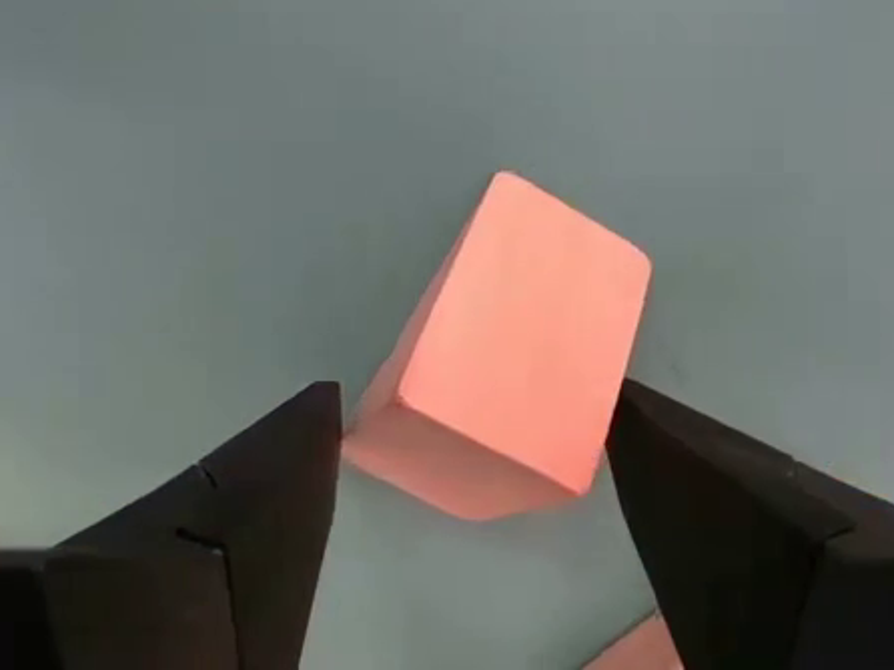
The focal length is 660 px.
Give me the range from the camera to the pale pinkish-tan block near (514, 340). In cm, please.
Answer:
8.5 cm from the camera.
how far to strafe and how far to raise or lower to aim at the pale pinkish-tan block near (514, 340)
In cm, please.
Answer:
Move 0.1 cm right and 2.1 cm up to align with the pale pinkish-tan block near (514, 340).
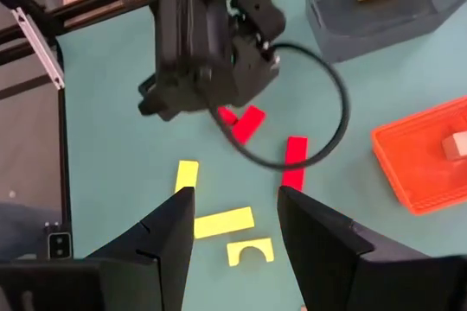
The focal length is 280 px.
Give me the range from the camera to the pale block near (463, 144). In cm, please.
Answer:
34.9 cm from the camera.
